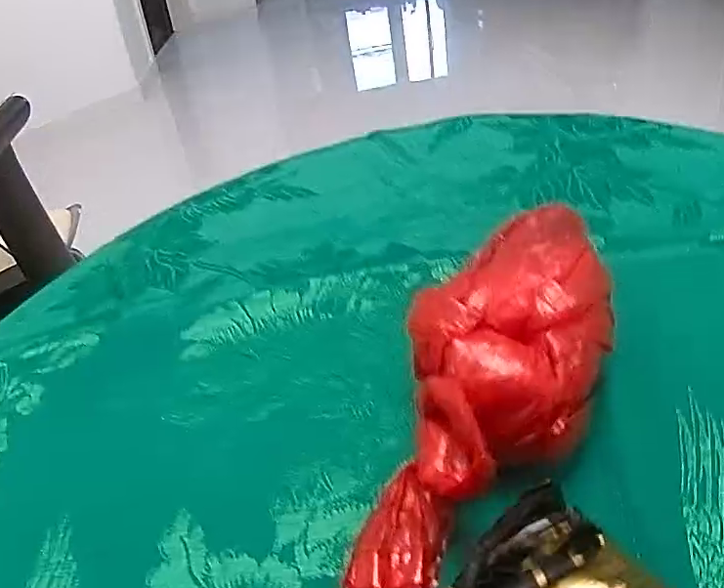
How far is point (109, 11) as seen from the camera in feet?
6.454

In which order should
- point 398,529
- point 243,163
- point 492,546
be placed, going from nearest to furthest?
point 492,546 → point 398,529 → point 243,163

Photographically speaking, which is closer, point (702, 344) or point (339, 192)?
point (702, 344)

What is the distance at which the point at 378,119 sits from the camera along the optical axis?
1.526 metres

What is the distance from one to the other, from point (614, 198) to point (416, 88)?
1.543m

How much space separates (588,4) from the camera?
2384mm

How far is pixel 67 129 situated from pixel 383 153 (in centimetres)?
227.5

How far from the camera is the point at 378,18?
2.458 m

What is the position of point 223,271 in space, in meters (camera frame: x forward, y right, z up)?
(0.240, -0.056, 0.011)

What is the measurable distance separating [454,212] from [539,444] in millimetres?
128

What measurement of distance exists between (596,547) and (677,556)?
0.034 m

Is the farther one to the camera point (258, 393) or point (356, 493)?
point (258, 393)

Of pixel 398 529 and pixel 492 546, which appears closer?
pixel 492 546

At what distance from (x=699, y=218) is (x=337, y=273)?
14.3 cm

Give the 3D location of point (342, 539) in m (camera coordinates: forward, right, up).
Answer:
(0.139, -0.006, -0.059)

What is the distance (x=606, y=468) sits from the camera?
0.136 meters

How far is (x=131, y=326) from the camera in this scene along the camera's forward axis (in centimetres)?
22.7

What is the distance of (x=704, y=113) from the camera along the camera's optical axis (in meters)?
1.384

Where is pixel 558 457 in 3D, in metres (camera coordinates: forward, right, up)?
(0.130, 0.046, -0.038)

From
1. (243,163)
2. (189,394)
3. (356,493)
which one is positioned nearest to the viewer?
(356,493)

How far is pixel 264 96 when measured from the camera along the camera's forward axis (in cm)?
184.2

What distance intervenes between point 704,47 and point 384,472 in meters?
2.334

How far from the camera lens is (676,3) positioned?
2441 mm
